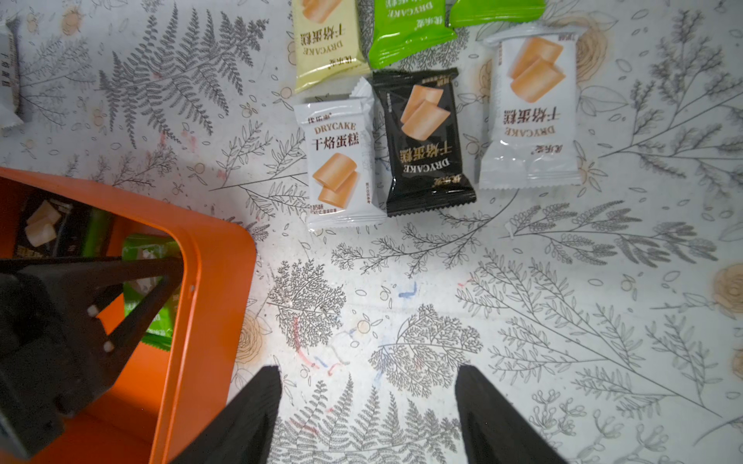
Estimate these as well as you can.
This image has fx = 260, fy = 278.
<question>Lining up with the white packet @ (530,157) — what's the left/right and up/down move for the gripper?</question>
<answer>right by 9.4 centimeters and up by 5.6 centimeters</answer>
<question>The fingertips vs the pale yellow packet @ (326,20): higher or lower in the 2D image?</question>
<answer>lower</answer>
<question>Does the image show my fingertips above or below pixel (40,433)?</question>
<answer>above</answer>
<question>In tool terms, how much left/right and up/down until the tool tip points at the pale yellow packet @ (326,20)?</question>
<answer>left by 2.9 centimeters and up by 12.7 centimeters</answer>
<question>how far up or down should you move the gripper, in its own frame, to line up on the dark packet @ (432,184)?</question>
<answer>up by 4.1 centimeters</answer>
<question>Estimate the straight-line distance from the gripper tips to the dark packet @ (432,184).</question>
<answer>10.8 centimeters</answer>
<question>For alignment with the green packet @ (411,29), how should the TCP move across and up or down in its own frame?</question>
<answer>right by 2.5 centimeters and up by 12.0 centimeters</answer>
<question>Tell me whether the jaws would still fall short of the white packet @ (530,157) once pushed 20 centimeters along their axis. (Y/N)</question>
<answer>N</answer>
